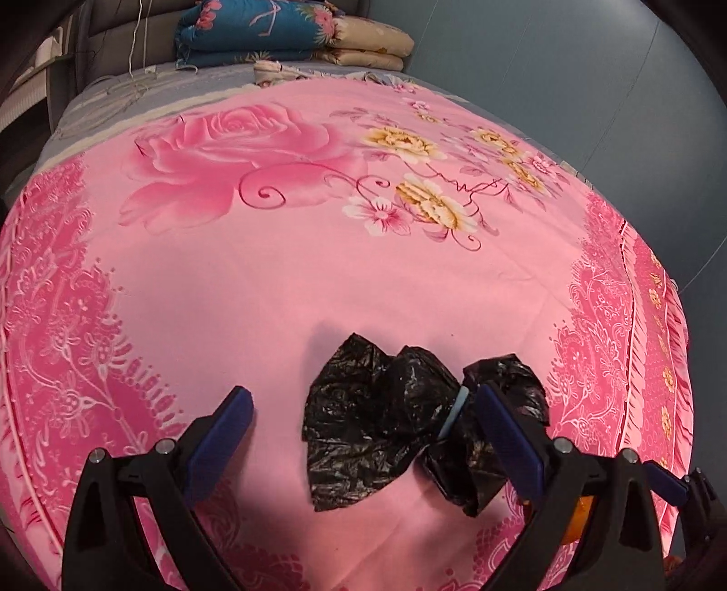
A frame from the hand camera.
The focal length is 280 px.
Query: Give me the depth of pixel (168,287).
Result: 14.2cm.
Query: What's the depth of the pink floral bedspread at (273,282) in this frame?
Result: 16.8cm.
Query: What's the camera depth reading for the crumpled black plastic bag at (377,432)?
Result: 12.4cm.
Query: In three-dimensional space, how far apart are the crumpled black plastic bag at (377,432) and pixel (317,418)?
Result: 2.9cm.
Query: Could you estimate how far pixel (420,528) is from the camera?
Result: 10.5cm.
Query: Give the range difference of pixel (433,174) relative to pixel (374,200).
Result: 6.6cm.
